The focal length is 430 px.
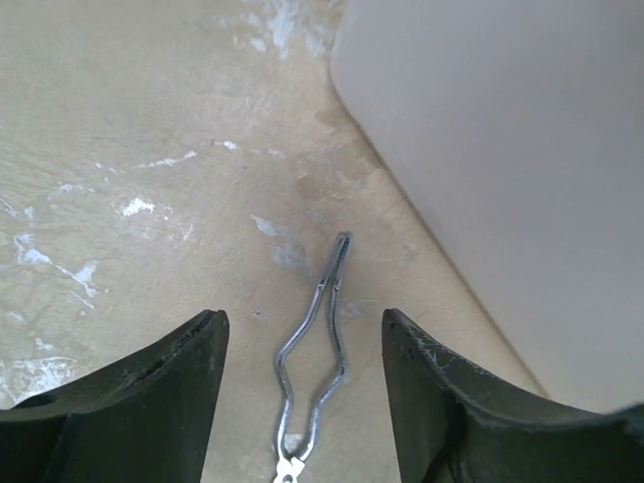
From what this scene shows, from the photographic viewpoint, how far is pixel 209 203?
206 millimetres

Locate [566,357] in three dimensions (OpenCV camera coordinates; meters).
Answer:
(0.107, 0.051, 0.187)

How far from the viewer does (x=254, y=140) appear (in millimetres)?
211

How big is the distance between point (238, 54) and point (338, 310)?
0.135 metres

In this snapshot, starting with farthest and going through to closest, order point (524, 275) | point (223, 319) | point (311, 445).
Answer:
1. point (311, 445)
2. point (524, 275)
3. point (223, 319)

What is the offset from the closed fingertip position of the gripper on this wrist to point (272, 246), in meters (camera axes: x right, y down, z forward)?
(-0.018, -0.023, 0.062)

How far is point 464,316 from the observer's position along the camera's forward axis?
8.95 inches

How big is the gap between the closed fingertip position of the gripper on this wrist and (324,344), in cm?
6.9

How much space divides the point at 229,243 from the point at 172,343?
0.339ft

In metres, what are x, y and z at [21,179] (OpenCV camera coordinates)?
(-0.132, -0.027, 0.190)

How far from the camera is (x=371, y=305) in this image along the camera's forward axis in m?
0.218

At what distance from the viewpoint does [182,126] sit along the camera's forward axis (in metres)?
0.205

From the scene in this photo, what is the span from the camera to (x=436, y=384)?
0.082 meters

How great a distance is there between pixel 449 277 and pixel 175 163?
14.8 cm

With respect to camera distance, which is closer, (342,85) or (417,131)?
(417,131)

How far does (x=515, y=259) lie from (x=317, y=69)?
0.132 metres

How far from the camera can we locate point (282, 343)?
0.208 metres

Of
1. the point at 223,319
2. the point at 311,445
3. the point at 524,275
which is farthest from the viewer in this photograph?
the point at 311,445

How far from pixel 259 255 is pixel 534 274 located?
12.1 centimetres

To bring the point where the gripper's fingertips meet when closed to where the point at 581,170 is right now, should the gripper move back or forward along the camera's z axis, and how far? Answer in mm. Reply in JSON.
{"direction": "back", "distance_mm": 22}

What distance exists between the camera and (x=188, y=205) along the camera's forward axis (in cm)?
20.4

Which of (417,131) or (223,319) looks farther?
(417,131)

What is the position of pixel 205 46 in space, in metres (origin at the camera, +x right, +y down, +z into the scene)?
(-0.056, -0.094, 0.210)

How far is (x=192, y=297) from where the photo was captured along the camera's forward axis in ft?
0.661

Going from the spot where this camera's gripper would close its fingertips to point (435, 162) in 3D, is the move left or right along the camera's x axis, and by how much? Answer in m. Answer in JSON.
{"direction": "right", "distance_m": 0.054}

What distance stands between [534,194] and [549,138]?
2.4 cm
